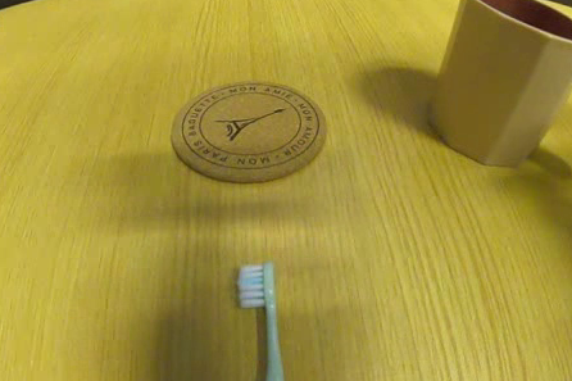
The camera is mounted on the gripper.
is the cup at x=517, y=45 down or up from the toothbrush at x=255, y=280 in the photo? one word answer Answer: up
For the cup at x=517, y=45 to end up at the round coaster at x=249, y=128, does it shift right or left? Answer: left
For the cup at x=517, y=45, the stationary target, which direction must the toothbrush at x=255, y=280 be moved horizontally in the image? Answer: right
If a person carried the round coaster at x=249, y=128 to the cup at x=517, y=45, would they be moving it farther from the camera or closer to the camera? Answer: closer
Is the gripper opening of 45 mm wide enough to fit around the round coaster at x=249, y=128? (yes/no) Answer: no
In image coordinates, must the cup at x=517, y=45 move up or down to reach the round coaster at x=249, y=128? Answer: down
